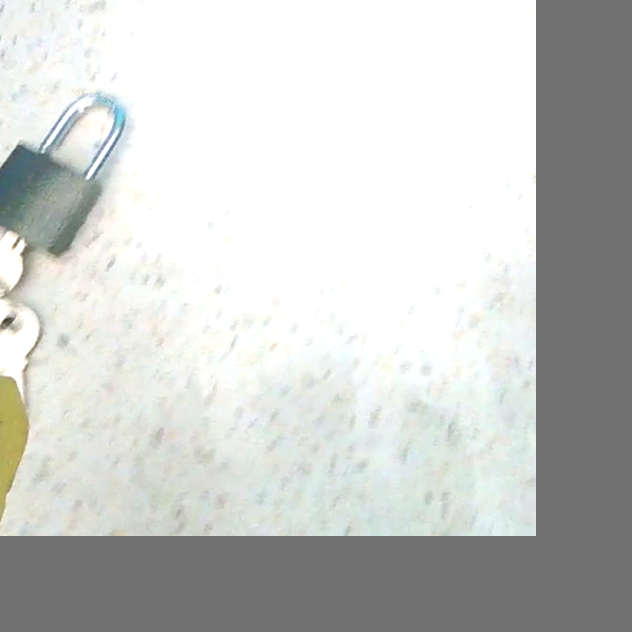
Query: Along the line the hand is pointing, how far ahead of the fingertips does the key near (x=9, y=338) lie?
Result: ~2.8 in
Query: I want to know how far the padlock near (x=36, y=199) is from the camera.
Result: ~7.2 in
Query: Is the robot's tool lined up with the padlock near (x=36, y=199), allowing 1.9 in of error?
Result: Nope
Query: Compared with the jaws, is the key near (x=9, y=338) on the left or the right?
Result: Left
